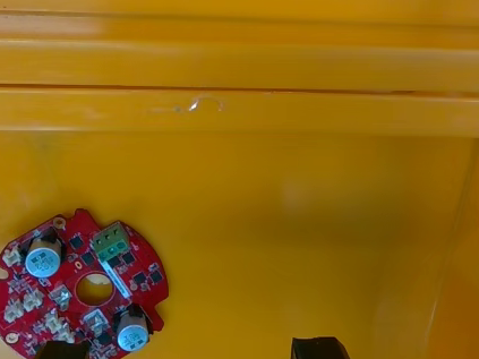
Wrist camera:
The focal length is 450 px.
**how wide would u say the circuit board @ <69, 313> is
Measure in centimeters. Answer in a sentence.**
Side to side, the width of the circuit board @ <69, 313> is about 9.1 centimeters.

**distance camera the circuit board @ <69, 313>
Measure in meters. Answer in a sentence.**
In this image, the depth of the circuit board @ <69, 313> is roughly 0.235 meters.

